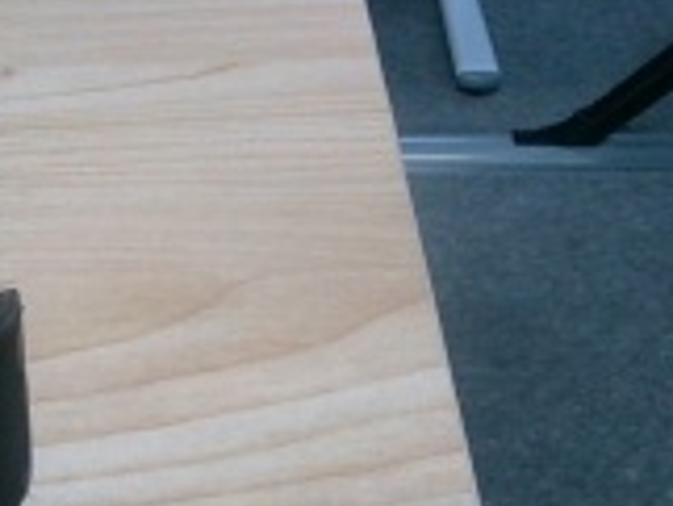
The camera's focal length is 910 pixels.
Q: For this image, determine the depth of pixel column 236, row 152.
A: about 9.2 inches
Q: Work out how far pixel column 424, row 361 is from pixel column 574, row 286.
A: about 39.6 inches
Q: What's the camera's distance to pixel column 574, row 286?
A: about 45.1 inches
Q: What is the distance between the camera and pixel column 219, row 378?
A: about 6.8 inches
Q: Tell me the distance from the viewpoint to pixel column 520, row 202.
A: about 50.2 inches
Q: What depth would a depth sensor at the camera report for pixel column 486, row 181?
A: about 51.8 inches
